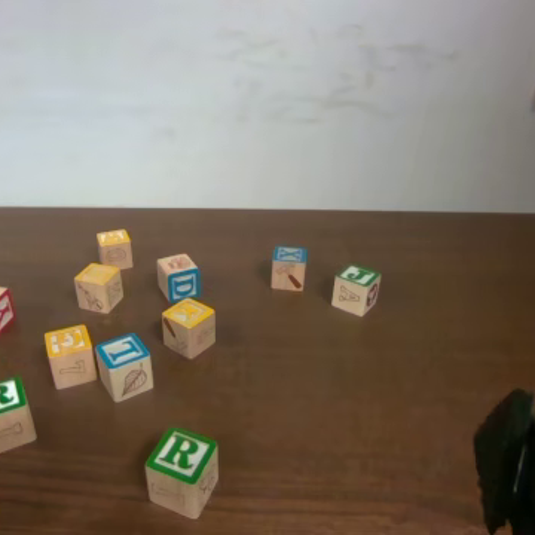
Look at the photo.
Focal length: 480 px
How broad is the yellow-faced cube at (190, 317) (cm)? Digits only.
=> 4.1
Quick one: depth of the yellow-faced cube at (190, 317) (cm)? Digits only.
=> 36.9
